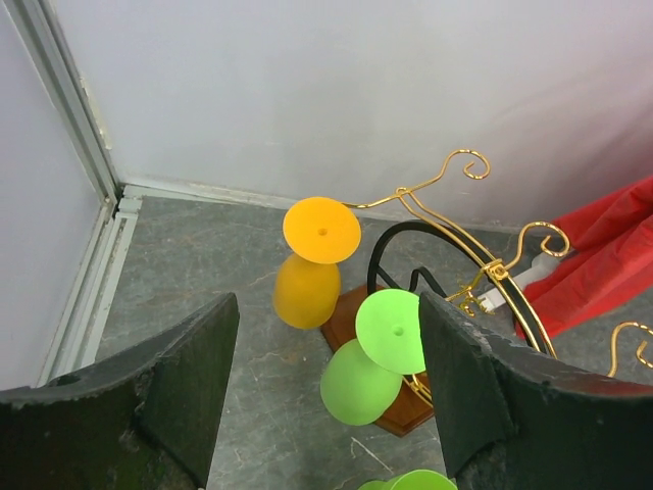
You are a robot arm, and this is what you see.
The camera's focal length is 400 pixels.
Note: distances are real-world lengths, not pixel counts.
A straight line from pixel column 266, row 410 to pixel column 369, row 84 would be 0.449 m long.
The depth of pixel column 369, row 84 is 0.513 m.
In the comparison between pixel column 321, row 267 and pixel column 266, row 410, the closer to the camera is pixel column 321, row 267.
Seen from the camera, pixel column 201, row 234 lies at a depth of 0.653 m.
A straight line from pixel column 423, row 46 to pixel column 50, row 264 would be 0.565 m long.
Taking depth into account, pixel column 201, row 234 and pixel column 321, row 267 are 0.303 m apart.
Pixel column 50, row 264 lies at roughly 0.540 m from the camera.
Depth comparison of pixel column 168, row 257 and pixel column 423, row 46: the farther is pixel column 168, row 257.
